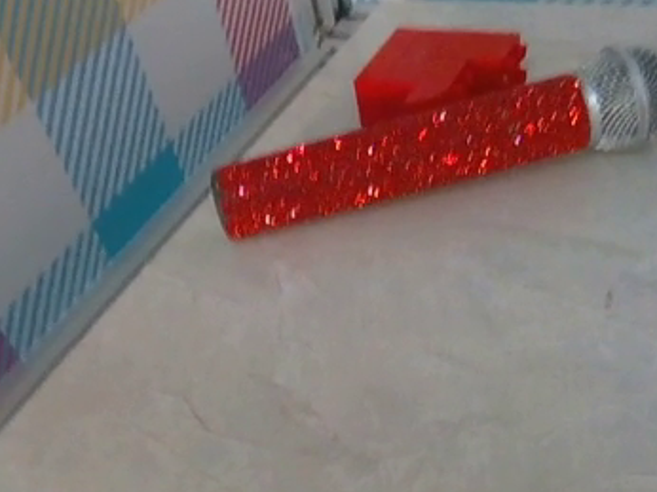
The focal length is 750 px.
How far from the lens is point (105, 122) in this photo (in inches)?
17.71

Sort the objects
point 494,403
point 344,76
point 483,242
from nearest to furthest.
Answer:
point 494,403 → point 483,242 → point 344,76

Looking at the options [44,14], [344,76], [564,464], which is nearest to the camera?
[564,464]

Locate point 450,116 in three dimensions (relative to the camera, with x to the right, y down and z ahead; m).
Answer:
(0.059, -0.063, 0.373)

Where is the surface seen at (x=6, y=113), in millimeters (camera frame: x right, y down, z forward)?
(-170, -71, 384)

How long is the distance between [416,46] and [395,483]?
0.27 m

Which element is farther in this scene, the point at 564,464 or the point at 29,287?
the point at 29,287

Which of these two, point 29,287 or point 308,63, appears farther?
point 308,63

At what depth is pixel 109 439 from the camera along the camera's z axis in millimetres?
311

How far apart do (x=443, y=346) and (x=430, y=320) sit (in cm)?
1.6

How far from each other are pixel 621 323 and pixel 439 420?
8.7 cm

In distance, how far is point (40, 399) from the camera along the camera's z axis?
334 mm

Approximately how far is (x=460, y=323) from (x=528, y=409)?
0.05 m

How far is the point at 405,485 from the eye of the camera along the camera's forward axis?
0.896 ft

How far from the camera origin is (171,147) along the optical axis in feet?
1.66

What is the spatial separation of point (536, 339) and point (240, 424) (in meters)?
0.13

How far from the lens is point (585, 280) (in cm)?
33.2

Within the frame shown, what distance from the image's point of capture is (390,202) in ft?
1.29

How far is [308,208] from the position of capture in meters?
0.38

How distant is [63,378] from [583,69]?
0.29 meters

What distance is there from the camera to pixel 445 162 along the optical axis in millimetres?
375

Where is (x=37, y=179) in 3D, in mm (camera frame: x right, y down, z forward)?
(-164, -38, 410)

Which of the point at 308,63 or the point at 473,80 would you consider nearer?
the point at 473,80
